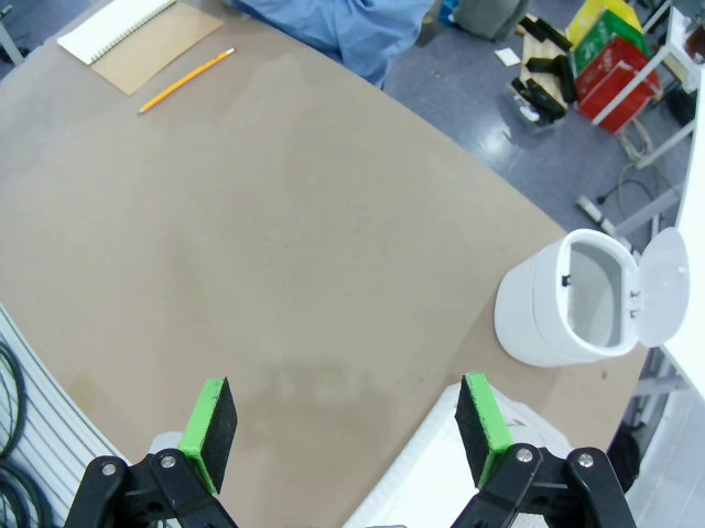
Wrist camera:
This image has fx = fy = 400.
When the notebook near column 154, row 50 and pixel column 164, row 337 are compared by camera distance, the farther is the notebook near column 154, row 50.
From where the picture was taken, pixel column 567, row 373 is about 18.8in away.
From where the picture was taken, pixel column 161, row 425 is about 15.5in away.
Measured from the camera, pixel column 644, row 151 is 74.2in away.
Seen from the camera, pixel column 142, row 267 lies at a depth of 17.3in.
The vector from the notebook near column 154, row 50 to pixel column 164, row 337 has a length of 18.6in.
